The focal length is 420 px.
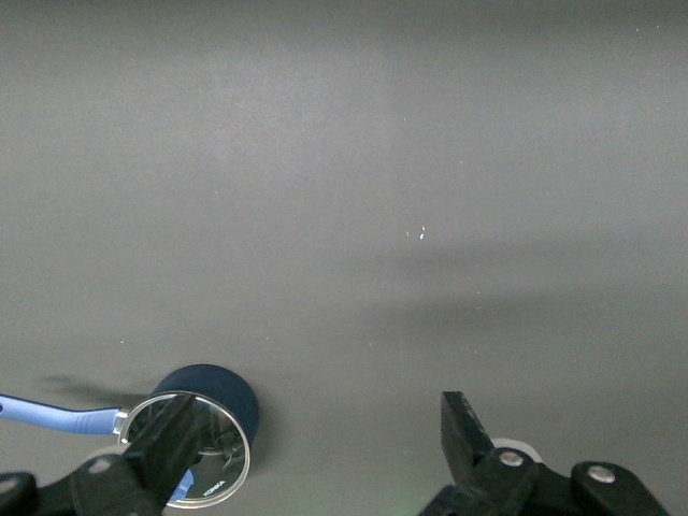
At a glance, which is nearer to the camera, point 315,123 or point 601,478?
point 601,478

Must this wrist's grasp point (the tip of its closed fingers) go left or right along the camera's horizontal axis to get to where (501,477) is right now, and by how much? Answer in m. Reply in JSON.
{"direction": "right", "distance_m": 0.047}

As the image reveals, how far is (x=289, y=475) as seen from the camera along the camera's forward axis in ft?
2.099

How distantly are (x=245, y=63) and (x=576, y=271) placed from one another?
19.58 inches

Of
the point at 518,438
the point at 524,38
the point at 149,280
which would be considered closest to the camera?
the point at 524,38

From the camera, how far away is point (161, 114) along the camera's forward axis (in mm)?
512

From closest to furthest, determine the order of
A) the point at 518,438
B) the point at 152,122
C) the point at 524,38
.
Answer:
the point at 524,38, the point at 152,122, the point at 518,438

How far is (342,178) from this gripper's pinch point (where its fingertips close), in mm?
400

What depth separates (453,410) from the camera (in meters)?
0.135

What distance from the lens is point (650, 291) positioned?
0.555 meters

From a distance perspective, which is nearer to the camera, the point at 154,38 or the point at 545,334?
the point at 154,38

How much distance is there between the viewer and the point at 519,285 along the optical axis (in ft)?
1.828

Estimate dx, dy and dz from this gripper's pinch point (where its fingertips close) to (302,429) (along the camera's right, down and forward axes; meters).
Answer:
(-0.056, 0.186, 0.454)

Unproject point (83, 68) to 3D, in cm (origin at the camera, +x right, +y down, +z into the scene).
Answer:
(-32.0, -23.5, 50.0)

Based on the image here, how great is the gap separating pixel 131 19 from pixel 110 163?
17.2 cm

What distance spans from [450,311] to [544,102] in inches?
11.22

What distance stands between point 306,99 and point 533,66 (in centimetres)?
27.2

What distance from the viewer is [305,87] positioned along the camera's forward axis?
0.501m

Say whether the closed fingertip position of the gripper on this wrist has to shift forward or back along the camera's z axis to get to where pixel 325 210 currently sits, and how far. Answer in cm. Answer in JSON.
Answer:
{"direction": "forward", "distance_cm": 37.3}

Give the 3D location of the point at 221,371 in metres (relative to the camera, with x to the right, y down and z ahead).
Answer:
(-0.179, 0.155, 0.594)

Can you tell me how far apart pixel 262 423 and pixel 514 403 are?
14.56 inches

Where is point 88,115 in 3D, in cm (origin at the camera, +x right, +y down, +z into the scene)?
(-32.2, -18.3, 51.4)

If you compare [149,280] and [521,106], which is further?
[149,280]

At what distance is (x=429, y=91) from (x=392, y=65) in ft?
0.177

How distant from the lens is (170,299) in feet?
1.878

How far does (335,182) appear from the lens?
0.528m

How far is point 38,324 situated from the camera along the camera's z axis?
0.586 m
